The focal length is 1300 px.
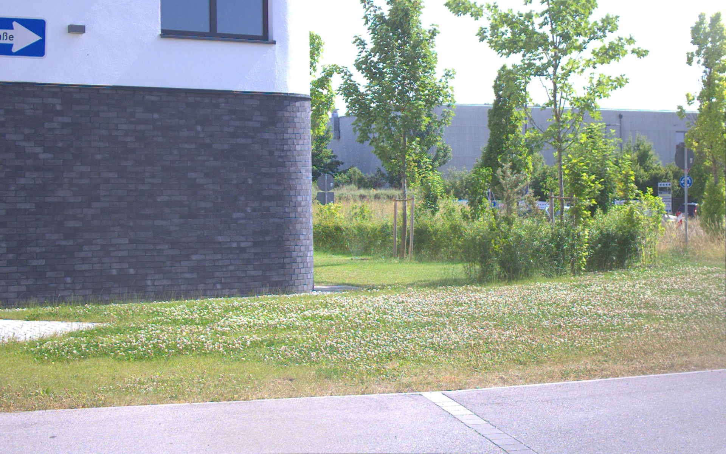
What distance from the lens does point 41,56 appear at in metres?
9.35

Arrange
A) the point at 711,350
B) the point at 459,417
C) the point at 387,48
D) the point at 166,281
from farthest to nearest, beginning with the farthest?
the point at 387,48, the point at 166,281, the point at 711,350, the point at 459,417

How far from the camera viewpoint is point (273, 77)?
60.5 ft

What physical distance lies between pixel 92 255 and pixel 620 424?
1021 centimetres

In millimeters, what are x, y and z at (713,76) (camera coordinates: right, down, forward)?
(8744, -3586, 32101)

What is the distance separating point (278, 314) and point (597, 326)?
387 cm

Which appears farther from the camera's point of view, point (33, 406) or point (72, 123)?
point (72, 123)

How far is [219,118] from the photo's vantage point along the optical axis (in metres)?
18.0

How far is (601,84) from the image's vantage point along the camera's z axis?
2090 centimetres

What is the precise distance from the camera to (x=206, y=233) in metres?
17.9

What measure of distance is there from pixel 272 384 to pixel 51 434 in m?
2.37

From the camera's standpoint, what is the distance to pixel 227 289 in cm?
1807

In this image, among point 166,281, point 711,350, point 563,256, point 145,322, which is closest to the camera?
point 711,350

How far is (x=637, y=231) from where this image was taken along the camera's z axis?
69.9 ft

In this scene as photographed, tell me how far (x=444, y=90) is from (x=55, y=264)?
12.9 meters

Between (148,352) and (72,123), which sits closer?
(148,352)

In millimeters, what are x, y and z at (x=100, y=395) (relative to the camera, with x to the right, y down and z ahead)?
(-1875, 1237, 9350)

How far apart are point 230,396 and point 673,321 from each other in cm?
558

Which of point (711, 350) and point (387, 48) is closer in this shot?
point (711, 350)

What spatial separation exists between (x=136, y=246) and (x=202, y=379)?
23.7ft

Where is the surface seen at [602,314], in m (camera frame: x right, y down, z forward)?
(2.56, 0.96, 13.71)

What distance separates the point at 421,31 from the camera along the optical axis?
2819 centimetres

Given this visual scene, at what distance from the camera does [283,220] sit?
18.5 metres
